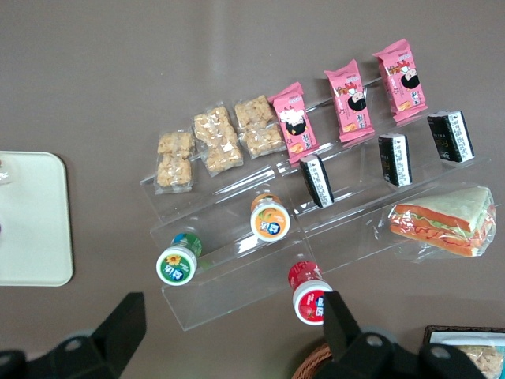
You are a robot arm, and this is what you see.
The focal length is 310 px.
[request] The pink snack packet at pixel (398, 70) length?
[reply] 4.8 inches
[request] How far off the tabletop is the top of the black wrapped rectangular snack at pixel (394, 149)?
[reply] 5.6 inches
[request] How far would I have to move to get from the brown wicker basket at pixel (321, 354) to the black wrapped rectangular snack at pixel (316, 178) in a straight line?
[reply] 15.3 inches
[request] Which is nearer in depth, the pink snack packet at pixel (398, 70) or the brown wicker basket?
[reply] The pink snack packet
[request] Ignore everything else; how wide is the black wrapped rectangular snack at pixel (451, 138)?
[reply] 1.9 inches
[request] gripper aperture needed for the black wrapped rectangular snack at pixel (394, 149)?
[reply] 1.7 inches
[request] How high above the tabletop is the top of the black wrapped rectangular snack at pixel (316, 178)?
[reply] 5.7 inches
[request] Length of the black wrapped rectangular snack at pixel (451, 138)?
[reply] 3.1 inches
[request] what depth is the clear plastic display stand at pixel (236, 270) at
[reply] 23.9 inches
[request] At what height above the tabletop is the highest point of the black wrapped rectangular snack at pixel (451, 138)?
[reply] 5.5 inches
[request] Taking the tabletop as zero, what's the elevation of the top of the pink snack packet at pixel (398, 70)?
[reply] 2.5 inches
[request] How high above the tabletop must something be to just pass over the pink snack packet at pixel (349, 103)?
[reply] 2.5 inches
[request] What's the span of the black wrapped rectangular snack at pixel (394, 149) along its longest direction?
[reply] 3.0 inches
